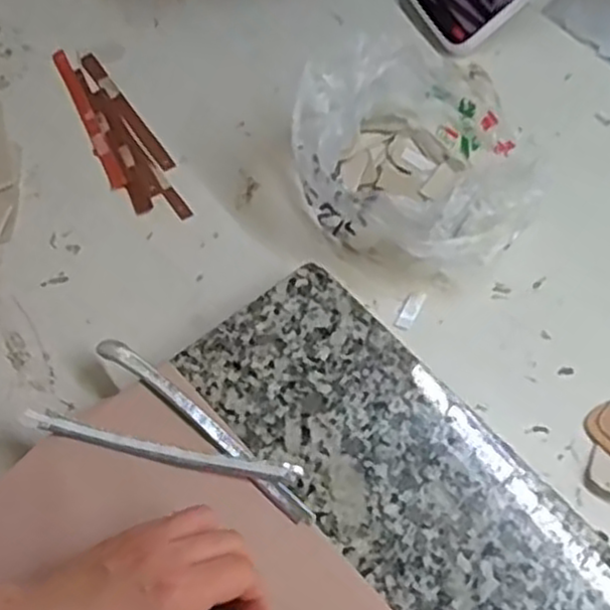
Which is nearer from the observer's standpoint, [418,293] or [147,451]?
[147,451]

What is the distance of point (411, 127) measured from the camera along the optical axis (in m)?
0.592

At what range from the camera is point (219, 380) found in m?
0.455

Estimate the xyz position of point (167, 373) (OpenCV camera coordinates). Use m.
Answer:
(-0.086, 0.044, 0.455)

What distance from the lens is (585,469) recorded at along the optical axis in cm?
47.6

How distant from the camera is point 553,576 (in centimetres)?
41.4

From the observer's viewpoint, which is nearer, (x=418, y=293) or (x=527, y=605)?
(x=527, y=605)

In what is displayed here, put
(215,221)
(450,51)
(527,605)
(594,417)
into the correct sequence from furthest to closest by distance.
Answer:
(450,51) > (215,221) > (594,417) > (527,605)

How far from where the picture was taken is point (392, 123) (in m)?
0.592

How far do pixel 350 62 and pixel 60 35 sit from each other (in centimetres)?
25.3

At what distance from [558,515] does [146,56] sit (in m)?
0.464

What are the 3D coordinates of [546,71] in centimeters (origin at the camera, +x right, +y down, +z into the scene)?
(18.6, -17.7, 66.3)

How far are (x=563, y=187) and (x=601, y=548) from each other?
0.274 metres

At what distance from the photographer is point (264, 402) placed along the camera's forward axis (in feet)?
1.477

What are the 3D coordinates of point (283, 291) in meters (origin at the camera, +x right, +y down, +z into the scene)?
(-0.016, -0.006, 0.495)

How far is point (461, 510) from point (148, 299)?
9.71 inches

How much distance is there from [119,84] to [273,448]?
13.27 inches

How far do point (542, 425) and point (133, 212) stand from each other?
314 millimetres

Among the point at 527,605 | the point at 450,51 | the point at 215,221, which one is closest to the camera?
the point at 527,605

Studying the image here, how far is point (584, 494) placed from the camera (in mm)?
468

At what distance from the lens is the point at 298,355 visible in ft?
1.543

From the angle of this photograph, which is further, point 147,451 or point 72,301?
point 72,301

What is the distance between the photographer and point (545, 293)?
1.792ft
